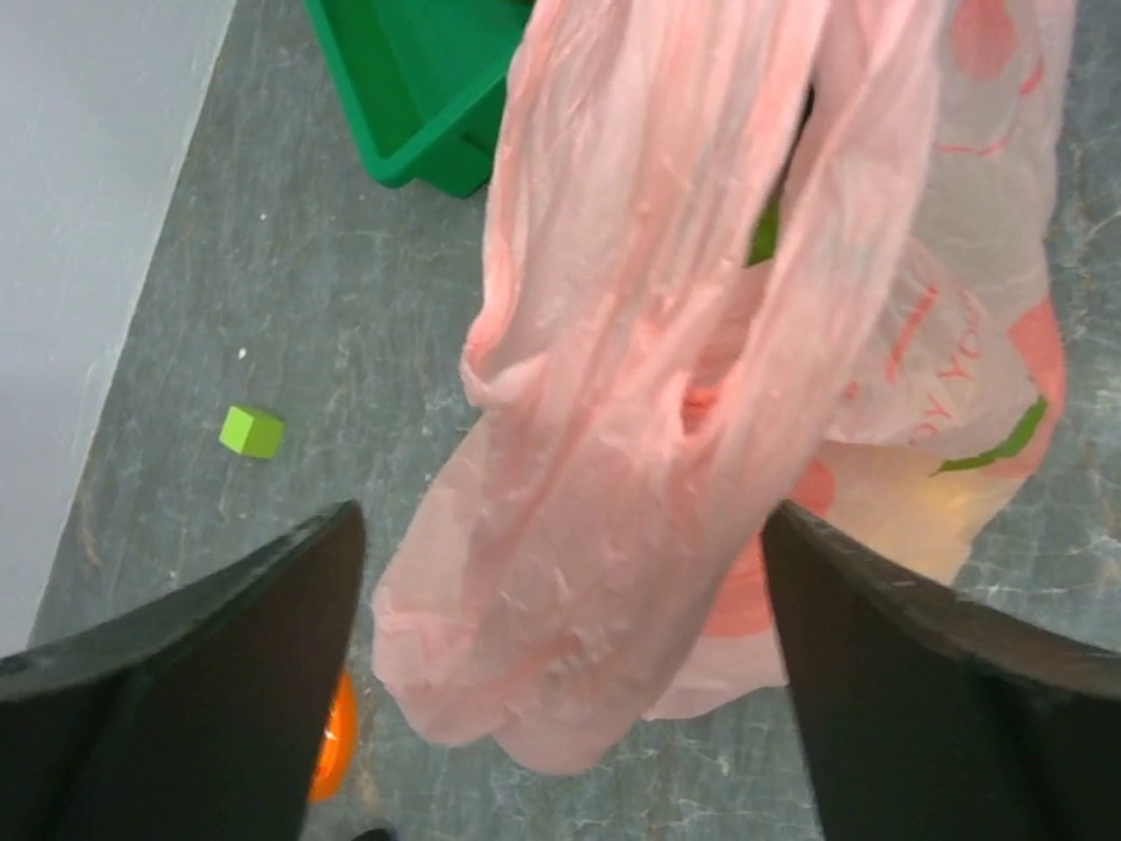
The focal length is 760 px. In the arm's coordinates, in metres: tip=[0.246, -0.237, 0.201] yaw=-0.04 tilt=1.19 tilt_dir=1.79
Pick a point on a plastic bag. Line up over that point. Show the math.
Plastic bag: pixel (697, 386)
Where the gripper would land: (562, 516)
Error right in the image ≈ 0.031 m
Error up in the image ≈ 0.021 m
Image right, in the arm's axes = (cos(yaw), sin(yaw)) = (cos(-0.04), sin(-0.04)) = (0.999, -0.040)
Image up, in the arm's axes = (-sin(yaw), cos(yaw)) = (0.040, 0.999)
Move = error right × image right + error up × image up = 0.031 × (0.999, -0.040) + 0.021 × (0.040, 0.999) = (0.032, 0.020) m
Goal = tip + move = (0.246, -0.237) + (0.032, 0.020) = (0.278, -0.217) m
Length of the move = √(0.032² + 0.020²) = 0.038 m
Lined up to begin with (within 0.02 m)? 0.038 ≥ 0.02, so no
